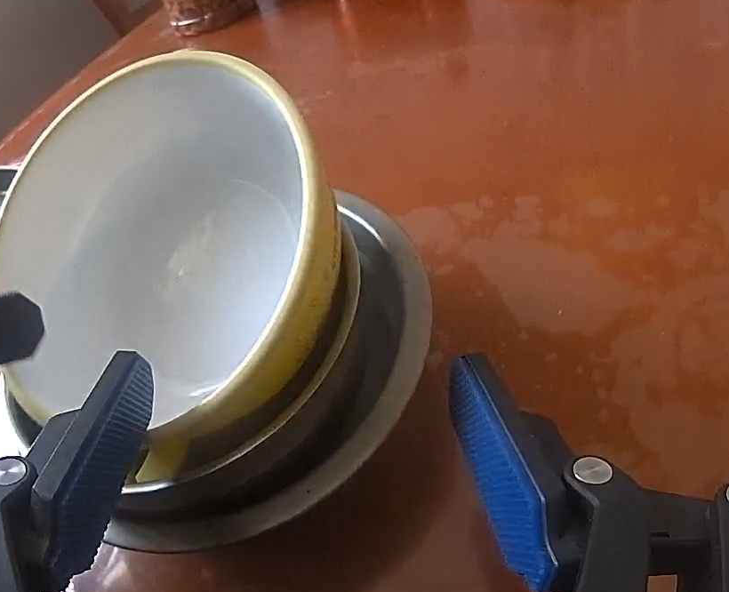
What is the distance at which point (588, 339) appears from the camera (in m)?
0.186

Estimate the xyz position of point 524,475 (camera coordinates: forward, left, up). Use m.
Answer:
(0.082, -0.026, -0.029)

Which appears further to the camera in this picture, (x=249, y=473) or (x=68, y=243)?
(x=68, y=243)

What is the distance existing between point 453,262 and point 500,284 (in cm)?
2.3

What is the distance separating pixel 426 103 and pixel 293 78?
0.121 meters

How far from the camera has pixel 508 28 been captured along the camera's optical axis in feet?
1.182

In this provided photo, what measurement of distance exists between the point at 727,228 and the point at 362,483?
0.592 ft

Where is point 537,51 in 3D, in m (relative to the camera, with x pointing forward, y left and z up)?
(0.329, -0.120, 0.159)

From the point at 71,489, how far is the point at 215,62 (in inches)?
4.61

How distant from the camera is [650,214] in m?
0.215

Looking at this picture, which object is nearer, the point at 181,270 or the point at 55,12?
the point at 181,270

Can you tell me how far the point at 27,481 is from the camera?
0.070 metres

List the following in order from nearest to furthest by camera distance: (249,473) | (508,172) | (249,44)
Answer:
1. (249,473)
2. (508,172)
3. (249,44)

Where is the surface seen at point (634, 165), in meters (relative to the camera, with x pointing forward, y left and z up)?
(0.237, -0.132, 0.058)

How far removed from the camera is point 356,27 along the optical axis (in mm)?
424

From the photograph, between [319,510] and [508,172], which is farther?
[508,172]

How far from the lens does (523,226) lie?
0.755 feet

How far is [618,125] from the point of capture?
0.849 ft

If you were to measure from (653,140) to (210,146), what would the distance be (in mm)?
216

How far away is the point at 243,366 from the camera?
114 mm

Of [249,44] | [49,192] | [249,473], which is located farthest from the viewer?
[249,44]

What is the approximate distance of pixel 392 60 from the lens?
36.4 cm

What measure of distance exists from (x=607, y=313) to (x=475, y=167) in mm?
108
